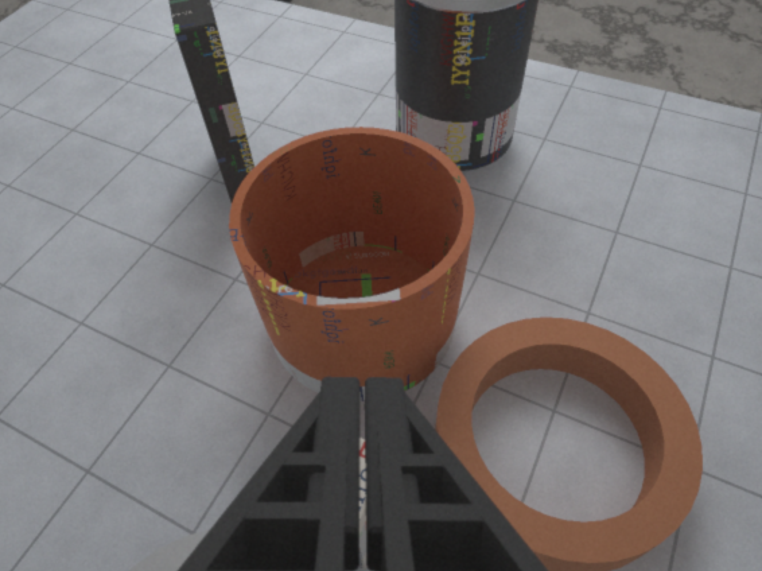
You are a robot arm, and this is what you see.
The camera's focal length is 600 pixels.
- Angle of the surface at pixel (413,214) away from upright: 2°
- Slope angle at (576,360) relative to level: 90°
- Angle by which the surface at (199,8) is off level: 0°
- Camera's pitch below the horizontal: 54°
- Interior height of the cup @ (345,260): 0.077 metres
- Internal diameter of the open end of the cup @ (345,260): 0.090 metres
